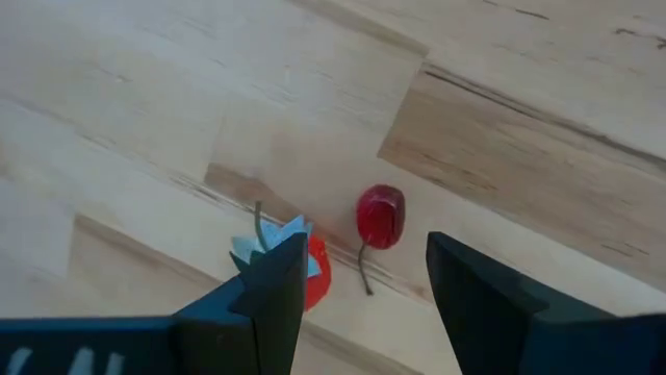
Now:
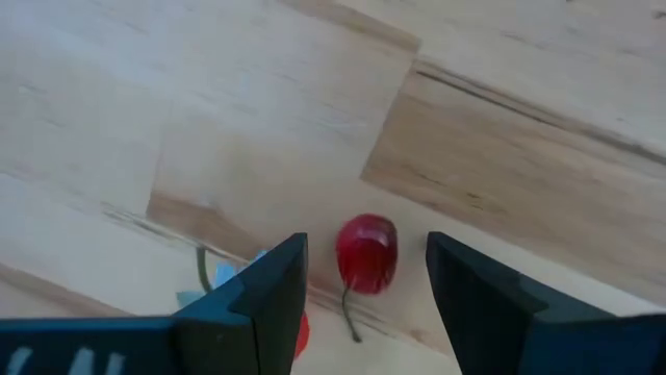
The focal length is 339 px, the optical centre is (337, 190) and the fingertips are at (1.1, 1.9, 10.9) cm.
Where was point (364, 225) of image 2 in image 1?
[378, 193]
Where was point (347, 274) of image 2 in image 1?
[363, 231]
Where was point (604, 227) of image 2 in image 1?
[575, 203]
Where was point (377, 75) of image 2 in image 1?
[393, 74]
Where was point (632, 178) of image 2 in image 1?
[598, 162]
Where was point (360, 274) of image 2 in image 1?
[374, 232]
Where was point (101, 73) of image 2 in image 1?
[177, 68]
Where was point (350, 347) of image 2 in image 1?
[363, 300]
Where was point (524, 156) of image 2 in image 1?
[510, 142]
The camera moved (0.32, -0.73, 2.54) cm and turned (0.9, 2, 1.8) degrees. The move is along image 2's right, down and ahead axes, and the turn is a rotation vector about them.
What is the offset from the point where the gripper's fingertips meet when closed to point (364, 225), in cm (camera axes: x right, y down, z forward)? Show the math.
Same point in image 1: (378, 193)
Lens distortion: small
Without the rotation = (378, 193) rotated by (-0.9, -2, -1.8) degrees = (366, 197)
Shift in y = 197 - 225 = -28 px
Pixels from centre = 197 - 190 = 7 px
Depth = (focal length · move down - pixels from centre · move ahead) / shift = (339 · (-0.73) - 7 · 2.54) / (-28) = (-247.47 - 17.78) / (-28) = -265.25 / (-28) = 9.5 cm
Right of the camera = (x - centre x) · depth / focal length = (364 - 337) · 9.5 / 339 = 0.8 cm
Down from the camera = (y - centre y) · depth / focal length = (225 - 190) · 9.5 / 339 = 1.0 cm
From the fingertips = (right, down, depth) - fingertips = (0.8, 1.0, 9.5) - (1.1, 1.9, 10.9) = (-0.3, -0.9, -1.4) cm
Between the fingers? maybe
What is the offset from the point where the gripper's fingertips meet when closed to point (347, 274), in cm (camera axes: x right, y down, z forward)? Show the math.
Same point in image 1: (363, 231)
Lens distortion: small
Without the rotation = (363, 231) rotated by (-0.9, -2, -1.8) degrees = (353, 236)
Shift in y = 236 - 274 = -38 px
Pixels from centre = 236 - 190 = 46 px
Depth = (focal length · move down - pixels from centre · move ahead) / shift = (339 · (-0.73) - 46 · 2.54) / (-38) = (-247.47 - 116.84) / (-38) = -364.31 / (-38) = 9.6 cm
Right of the camera = (x - centre x) · depth / focal length = (347 - 337) · 9.6 / 339 = 0.3 cm
Down from the camera = (y - centre y) · depth / focal length = (274 - 190) · 9.6 / 339 = 2.4 cm
From the fingertips = (right, down, depth) - fingertips = (0.3, 2.4, 9.6) - (1.1, 1.9, 10.9) = (-0.8, 0.5, -1.3) cm
Between the fingers? yes
